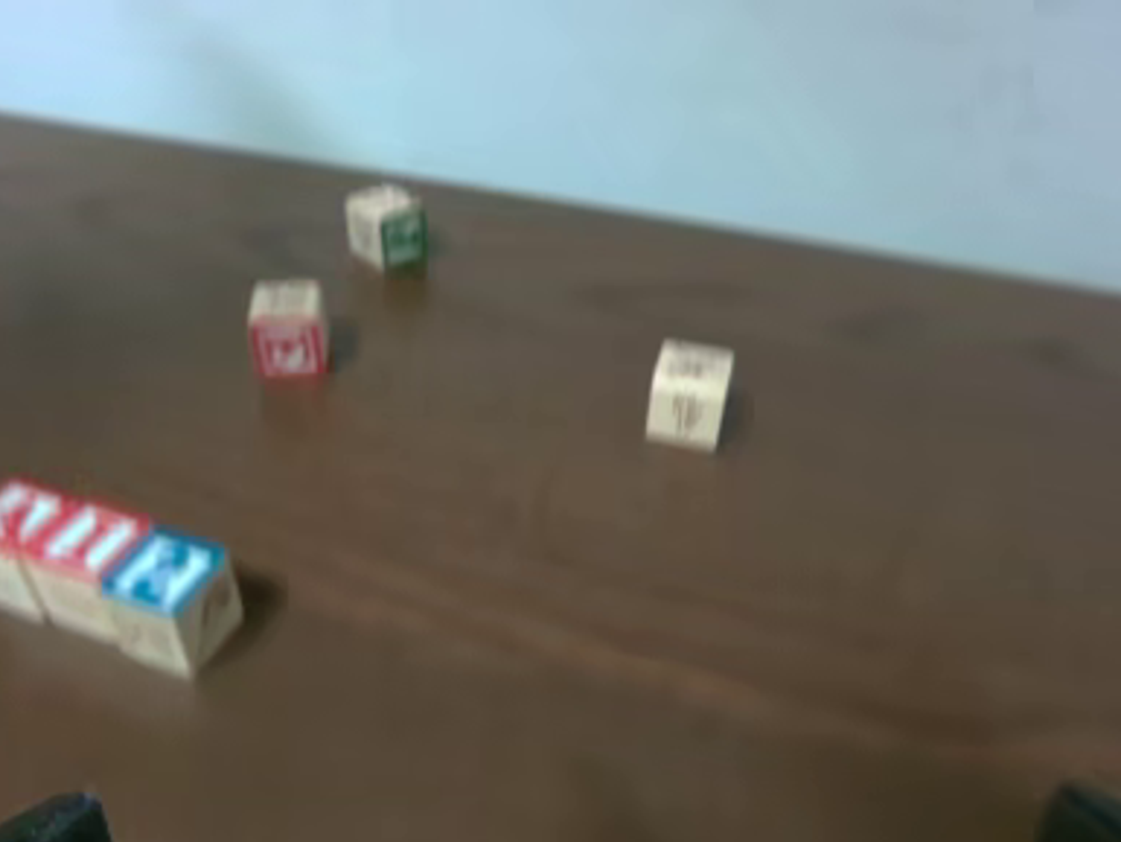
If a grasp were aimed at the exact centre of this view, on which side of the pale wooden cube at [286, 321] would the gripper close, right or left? Right
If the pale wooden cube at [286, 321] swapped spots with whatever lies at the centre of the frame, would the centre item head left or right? Left
